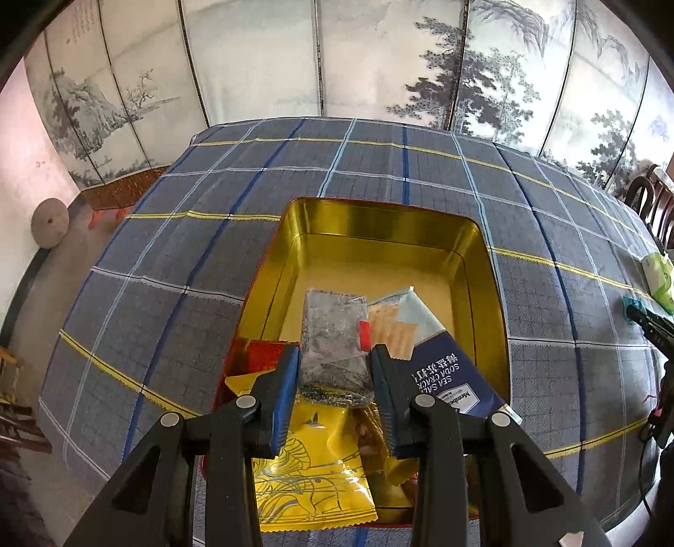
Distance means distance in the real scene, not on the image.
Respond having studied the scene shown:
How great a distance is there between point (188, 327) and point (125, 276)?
0.14m

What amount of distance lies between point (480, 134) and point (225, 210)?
3.267 ft

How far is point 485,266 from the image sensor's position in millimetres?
185

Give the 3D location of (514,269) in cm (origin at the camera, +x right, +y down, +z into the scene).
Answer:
(19.7, -1.9, 23.7)

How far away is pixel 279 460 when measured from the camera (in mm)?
101

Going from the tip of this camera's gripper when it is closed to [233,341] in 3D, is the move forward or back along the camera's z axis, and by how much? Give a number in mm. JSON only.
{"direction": "forward", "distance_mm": 19}

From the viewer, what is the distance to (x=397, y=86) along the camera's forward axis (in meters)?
0.70

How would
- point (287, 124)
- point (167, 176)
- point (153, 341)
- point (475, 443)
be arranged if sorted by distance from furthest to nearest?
point (287, 124)
point (167, 176)
point (153, 341)
point (475, 443)

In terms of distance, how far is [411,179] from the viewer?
325mm

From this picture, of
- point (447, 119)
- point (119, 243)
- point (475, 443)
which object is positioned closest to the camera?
point (475, 443)

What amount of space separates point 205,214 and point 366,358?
28.9 centimetres

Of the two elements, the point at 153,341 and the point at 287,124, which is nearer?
the point at 153,341

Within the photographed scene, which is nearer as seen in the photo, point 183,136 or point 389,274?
point 389,274

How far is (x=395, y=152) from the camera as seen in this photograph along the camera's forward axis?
1.220ft

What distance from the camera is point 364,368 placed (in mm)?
106

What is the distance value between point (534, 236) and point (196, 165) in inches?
21.58

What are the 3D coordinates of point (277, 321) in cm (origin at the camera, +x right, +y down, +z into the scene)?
(-4.8, 2.9, 20.9)

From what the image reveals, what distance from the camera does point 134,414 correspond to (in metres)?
0.16

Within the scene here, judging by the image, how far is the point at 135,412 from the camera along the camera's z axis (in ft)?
0.52

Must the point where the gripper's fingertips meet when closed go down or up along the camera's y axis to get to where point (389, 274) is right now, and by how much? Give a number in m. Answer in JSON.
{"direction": "up", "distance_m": 0.046}

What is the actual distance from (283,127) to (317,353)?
494 mm

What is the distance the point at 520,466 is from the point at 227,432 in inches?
3.34

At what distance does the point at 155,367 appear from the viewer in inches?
7.32

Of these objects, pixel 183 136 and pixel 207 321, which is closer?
pixel 207 321

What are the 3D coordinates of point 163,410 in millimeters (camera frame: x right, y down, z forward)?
(-145, 104, 164)

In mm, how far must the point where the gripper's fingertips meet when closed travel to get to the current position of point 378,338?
25

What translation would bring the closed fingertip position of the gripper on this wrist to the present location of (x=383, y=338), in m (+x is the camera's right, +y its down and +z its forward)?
(0.026, -0.006, 0.007)
